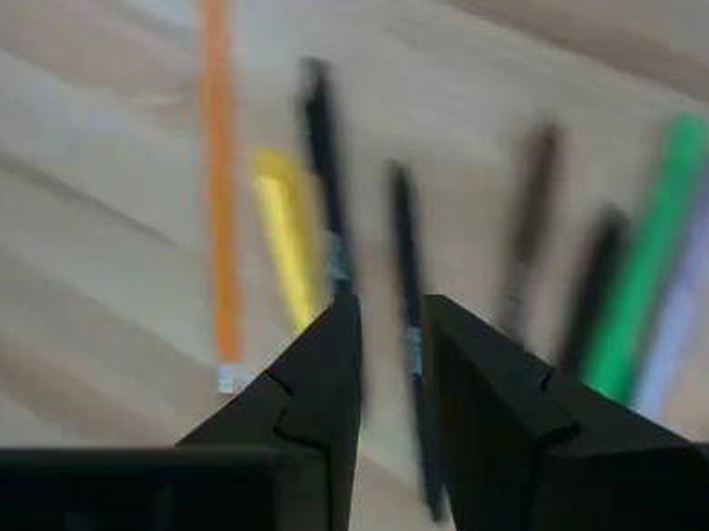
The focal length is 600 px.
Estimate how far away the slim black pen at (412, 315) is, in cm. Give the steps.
Actual size ≈ 14.6 cm
Endpoints: (398, 164), (433, 518)
Size in pixels = √((433 − 398)² + (518 − 164)²) = 356 px
Distance = focal length × actual size ÷ size in pixels = 600 × 14.6 ÷ 356 = 24.6 cm
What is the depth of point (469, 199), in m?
0.219
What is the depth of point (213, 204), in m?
0.250
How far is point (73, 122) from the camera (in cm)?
26.8
